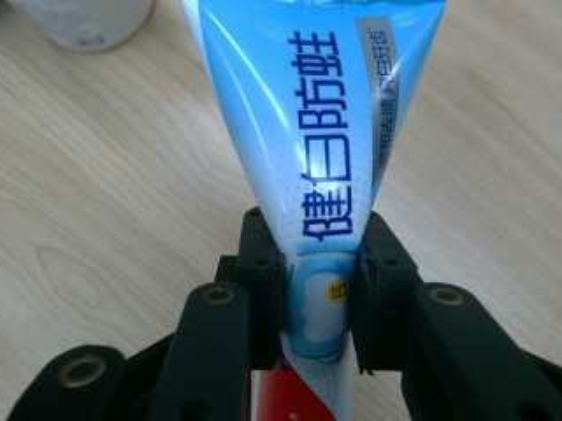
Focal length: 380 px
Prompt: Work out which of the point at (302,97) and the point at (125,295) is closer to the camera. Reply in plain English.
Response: The point at (302,97).

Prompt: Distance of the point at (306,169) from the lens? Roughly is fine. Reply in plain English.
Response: It's about 76 millimeters away.

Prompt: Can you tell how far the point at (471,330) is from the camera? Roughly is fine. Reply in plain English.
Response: Maybe 62 millimeters.

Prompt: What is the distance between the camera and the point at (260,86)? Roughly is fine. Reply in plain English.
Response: Estimated at 73 millimeters.

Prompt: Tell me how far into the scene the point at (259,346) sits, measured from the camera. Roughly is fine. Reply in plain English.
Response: I'd estimate 80 millimeters.

